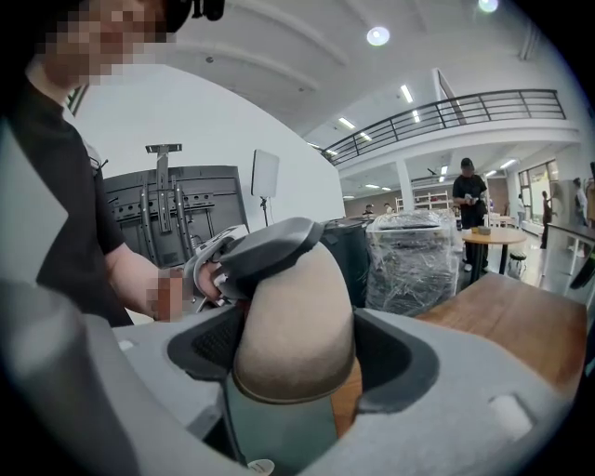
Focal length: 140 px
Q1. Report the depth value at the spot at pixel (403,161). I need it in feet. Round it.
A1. 9

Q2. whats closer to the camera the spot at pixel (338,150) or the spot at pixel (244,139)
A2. spot at pixel (244,139)

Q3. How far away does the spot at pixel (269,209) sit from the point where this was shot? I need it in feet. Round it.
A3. 4

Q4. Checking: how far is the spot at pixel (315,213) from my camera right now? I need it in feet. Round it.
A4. 6

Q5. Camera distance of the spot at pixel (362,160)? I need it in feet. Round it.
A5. 12

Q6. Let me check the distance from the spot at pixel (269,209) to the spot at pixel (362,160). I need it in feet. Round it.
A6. 12

